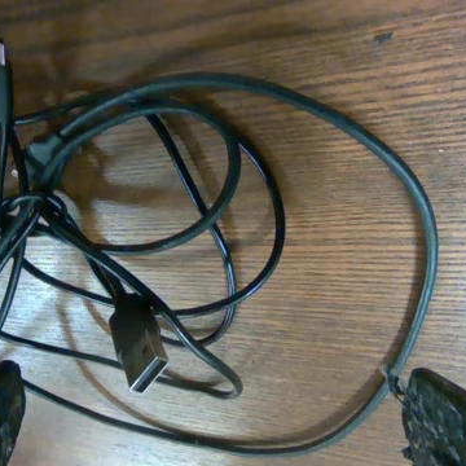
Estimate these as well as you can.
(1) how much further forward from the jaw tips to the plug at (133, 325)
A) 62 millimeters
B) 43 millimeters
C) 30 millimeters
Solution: A
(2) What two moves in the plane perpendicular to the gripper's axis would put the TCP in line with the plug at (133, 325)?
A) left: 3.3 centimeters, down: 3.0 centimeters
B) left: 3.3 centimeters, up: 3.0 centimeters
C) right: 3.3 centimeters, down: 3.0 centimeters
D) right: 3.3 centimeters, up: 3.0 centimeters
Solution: A
